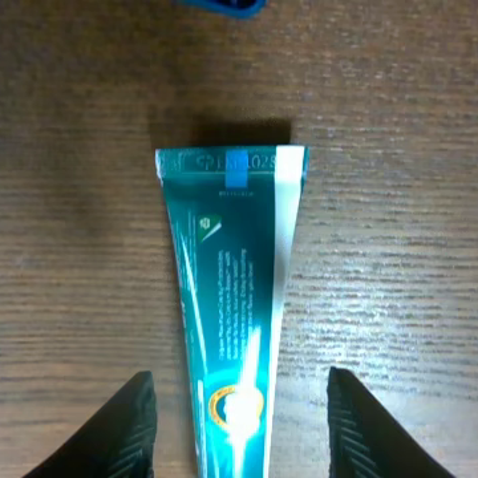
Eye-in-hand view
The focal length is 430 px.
how should the end effector move to reach the toothpaste tube, relative to itself
Reply in plain English.
0.0 in to the right, 1.6 in up and 0.9 in forward, relative to the hand.
